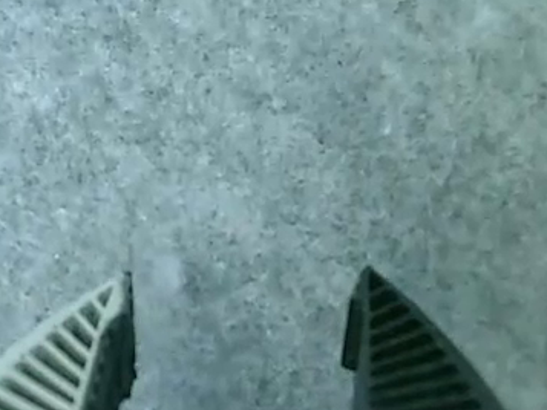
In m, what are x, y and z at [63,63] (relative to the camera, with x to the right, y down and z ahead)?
(-0.053, -0.036, 0.173)

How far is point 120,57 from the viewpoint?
0.17 meters

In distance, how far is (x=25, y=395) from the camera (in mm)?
98

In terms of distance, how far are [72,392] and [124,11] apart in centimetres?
10.9

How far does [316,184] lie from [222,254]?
0.099ft

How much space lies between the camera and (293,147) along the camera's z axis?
180 mm

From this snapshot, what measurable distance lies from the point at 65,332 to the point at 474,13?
0.447ft

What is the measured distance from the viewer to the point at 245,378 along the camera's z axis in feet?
0.57

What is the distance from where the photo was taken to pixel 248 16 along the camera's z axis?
0.591ft

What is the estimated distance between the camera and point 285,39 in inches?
7.13

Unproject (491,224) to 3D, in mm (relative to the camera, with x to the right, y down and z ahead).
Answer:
(56, 5, 185)

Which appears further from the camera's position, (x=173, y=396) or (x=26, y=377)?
(x=173, y=396)

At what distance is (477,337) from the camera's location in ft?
0.60

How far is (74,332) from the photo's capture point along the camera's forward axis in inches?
4.50

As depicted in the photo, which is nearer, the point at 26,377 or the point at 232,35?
the point at 26,377

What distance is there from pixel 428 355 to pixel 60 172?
10.3cm

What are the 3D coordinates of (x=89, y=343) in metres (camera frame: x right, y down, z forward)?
(-0.031, 0.023, 0.113)

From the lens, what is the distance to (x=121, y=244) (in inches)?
6.76

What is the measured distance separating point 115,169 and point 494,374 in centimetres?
11.0
